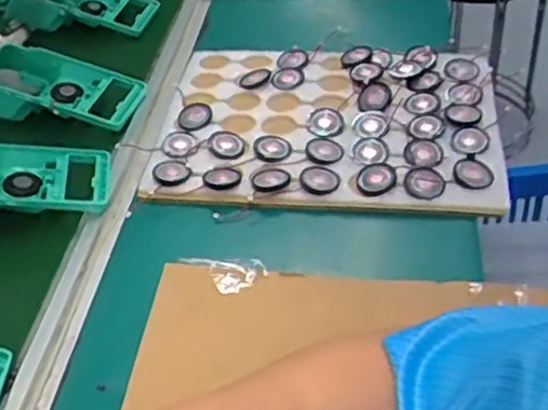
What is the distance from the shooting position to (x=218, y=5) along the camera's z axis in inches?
38.77

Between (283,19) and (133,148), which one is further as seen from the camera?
(283,19)

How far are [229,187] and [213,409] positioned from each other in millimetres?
347

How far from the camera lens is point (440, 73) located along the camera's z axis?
0.746 metres

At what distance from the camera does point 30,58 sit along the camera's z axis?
80.8 cm

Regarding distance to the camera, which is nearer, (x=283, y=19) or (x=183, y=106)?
(x=183, y=106)

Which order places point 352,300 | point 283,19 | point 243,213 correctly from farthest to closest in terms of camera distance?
point 283,19 → point 243,213 → point 352,300

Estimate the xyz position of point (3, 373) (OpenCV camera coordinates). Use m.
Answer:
(-0.202, 0.127, 0.516)

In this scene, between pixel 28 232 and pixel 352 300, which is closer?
pixel 352 300

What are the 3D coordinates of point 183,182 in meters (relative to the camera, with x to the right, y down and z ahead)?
(-0.085, -0.021, 0.648)

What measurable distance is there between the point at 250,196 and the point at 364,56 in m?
0.258

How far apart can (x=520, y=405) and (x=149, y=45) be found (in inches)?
29.35

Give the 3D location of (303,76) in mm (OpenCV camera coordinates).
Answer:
(33, -144, 772)

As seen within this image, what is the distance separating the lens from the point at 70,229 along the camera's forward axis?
0.654 m

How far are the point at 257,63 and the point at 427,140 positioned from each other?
24.2cm

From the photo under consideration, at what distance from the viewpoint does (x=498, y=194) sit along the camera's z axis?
60.8cm

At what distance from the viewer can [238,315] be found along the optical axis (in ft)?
1.795

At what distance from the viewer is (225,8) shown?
993 mm

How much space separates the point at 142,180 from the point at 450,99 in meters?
0.322

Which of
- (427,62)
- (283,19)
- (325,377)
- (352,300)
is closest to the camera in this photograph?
(325,377)

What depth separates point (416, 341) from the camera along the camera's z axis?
373mm

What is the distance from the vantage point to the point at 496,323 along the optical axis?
0.374 m

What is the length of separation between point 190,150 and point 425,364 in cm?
38.1
